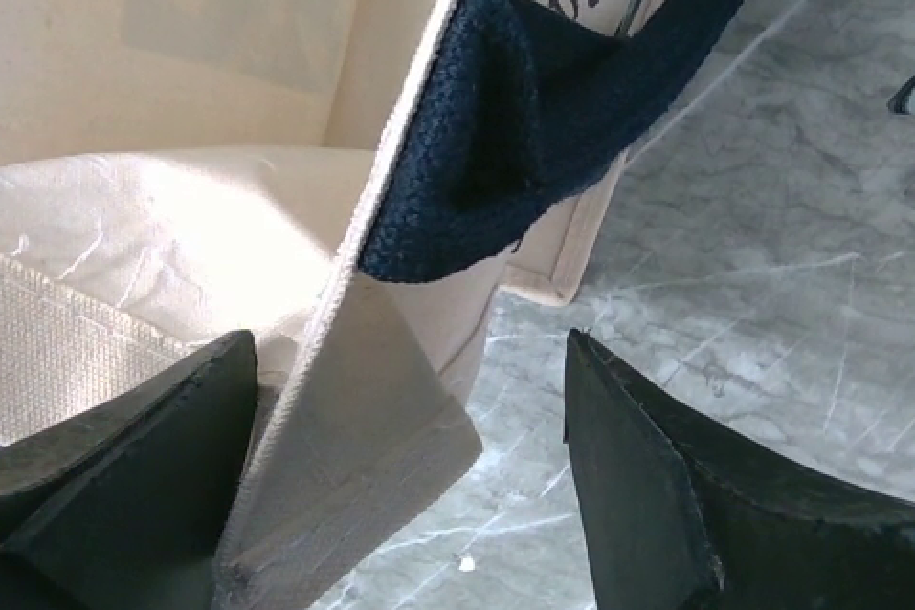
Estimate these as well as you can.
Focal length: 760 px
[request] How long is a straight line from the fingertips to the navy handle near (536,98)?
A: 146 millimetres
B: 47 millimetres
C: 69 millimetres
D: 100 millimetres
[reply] C
